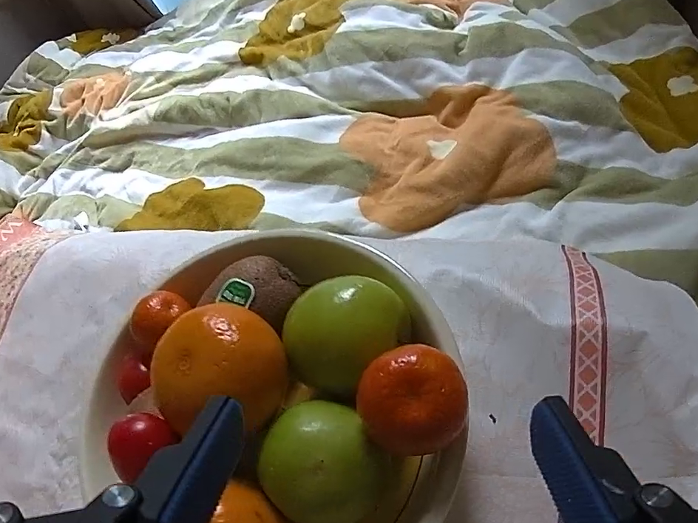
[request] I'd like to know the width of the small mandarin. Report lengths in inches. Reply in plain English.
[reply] The real-world width of the small mandarin is close to 1.5 inches.
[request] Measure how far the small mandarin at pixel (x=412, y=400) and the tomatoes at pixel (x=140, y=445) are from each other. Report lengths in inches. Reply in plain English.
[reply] Between the small mandarin and the tomatoes, the distance is 4.0 inches.
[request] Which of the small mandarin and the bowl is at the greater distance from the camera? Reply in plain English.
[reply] Comparing the bowl and the small mandarin, the more distant object is the bowl.
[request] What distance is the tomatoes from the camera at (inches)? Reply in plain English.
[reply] The distance between the camera and the tomatoes comes out to 5.7 inches.
